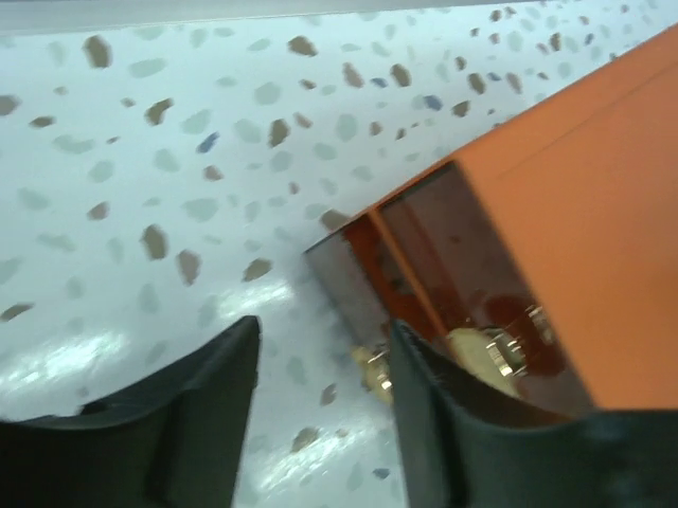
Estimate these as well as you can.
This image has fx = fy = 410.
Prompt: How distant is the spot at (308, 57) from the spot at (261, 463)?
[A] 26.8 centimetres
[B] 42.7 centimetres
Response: A

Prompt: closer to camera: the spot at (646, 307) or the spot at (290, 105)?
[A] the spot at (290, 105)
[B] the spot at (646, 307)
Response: B

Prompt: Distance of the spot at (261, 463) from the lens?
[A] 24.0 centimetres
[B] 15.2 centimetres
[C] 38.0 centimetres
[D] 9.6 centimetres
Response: A

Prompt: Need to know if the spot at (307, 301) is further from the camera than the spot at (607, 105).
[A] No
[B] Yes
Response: B

